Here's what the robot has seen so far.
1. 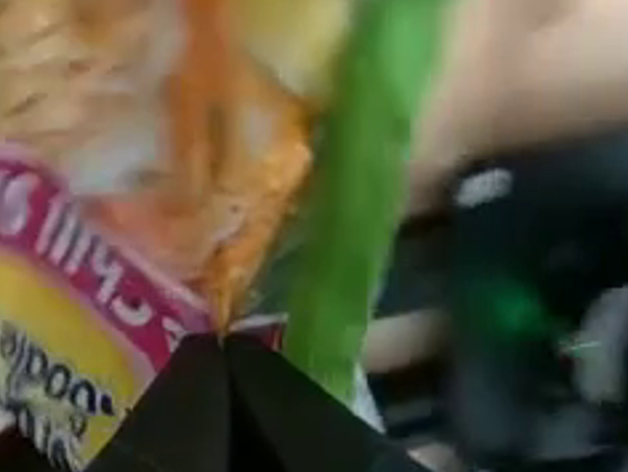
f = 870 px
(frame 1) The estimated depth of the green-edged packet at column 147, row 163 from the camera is eleven centimetres.
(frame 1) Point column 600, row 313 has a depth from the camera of twenty-seven centimetres.
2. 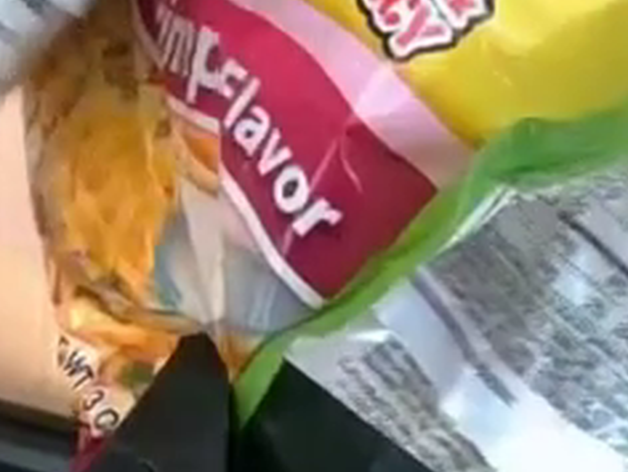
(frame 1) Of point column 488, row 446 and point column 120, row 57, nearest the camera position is point column 120, row 57.
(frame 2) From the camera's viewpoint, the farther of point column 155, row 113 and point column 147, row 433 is point column 155, row 113.
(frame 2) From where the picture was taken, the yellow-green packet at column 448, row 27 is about eight centimetres away.
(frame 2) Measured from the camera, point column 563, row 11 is eight centimetres away.
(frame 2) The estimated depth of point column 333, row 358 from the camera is ten centimetres.
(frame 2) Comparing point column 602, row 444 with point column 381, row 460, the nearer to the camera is point column 381, row 460.
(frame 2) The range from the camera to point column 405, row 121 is eight centimetres.
